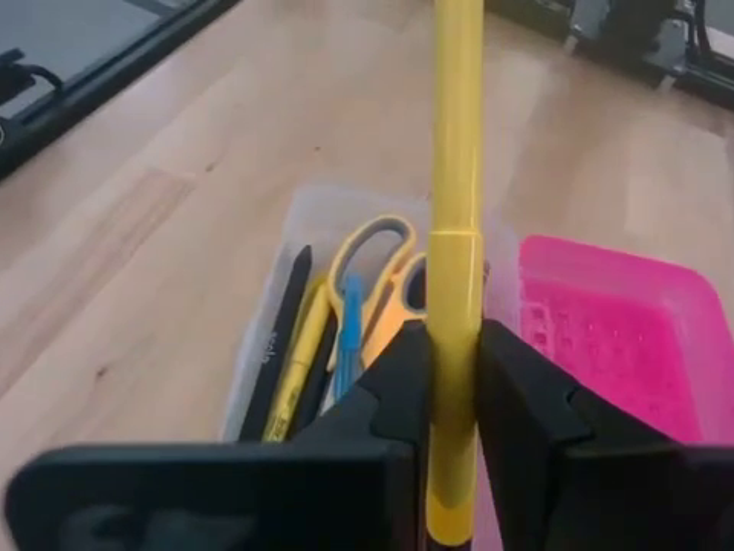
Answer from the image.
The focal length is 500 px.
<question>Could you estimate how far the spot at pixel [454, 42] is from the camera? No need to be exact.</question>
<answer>Estimated at 4 inches.</answer>
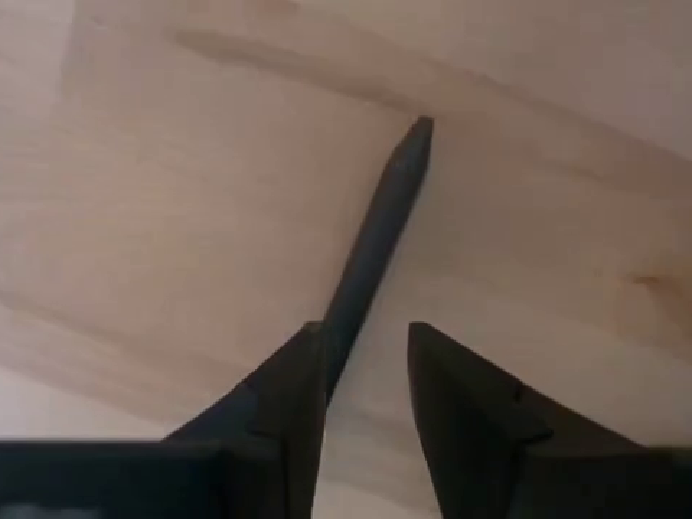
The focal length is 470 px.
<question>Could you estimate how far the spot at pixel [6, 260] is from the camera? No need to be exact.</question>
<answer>Estimated at 5 inches.</answer>
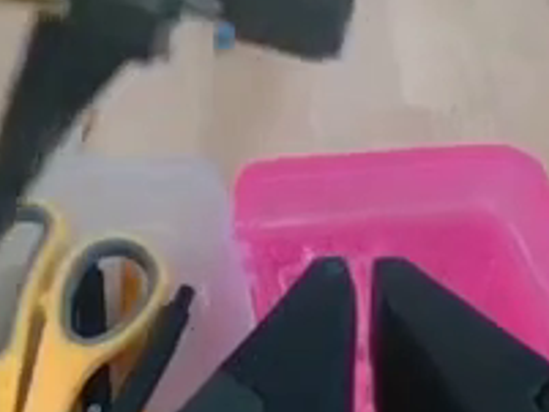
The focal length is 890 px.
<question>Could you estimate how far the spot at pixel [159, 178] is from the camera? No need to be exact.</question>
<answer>Estimated at 13 inches.</answer>
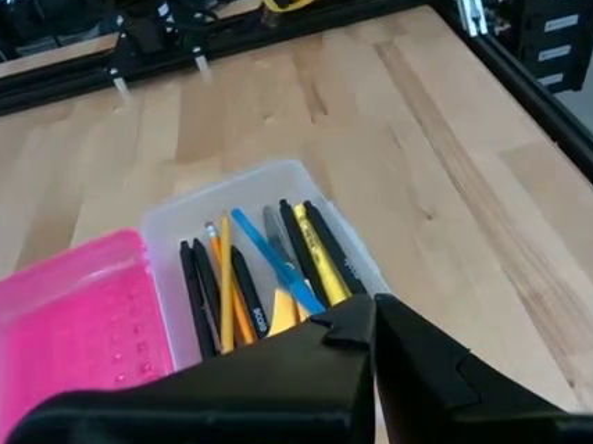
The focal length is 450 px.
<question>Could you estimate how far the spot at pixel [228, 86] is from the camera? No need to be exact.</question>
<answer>Estimated at 21 inches.</answer>
